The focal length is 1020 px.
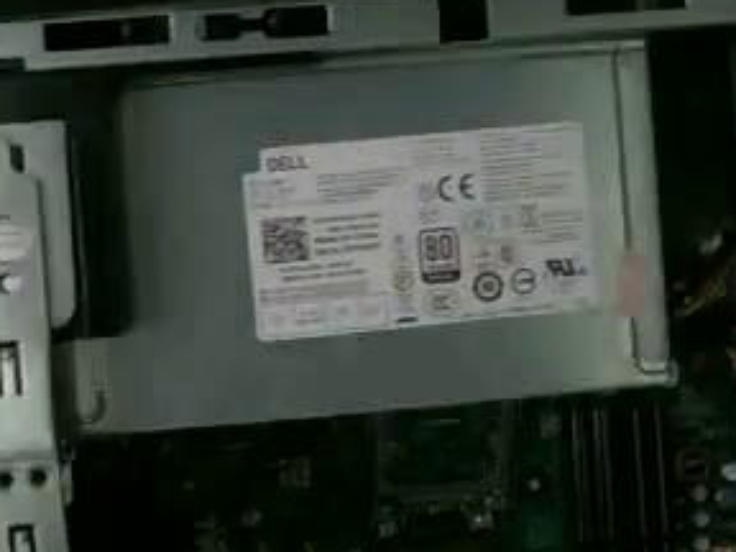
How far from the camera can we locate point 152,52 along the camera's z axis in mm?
209

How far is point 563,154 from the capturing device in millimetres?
235

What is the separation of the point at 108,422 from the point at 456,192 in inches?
3.65

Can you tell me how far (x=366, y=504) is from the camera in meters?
0.371

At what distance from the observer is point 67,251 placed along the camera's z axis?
204mm

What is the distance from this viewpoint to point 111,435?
0.223 meters

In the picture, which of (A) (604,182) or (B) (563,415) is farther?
(B) (563,415)

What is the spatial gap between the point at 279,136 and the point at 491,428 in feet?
0.625

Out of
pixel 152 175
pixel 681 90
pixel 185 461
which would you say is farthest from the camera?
pixel 185 461

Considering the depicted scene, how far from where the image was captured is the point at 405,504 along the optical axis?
1.226 ft

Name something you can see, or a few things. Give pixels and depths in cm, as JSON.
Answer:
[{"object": "labelled power supply", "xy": [389, 249], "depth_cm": 22.9}, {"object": "motherboard", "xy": [438, 507], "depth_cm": 37.6}]

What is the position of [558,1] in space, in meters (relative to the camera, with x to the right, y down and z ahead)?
(0.041, -0.059, 0.224)

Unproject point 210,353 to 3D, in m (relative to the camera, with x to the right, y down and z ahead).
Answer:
(-0.035, 0.017, 0.223)

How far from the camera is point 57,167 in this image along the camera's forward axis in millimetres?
203

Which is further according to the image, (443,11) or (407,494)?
(407,494)

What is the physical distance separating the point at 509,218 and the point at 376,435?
0.520 ft

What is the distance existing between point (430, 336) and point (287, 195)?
45 millimetres

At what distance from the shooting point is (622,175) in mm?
238
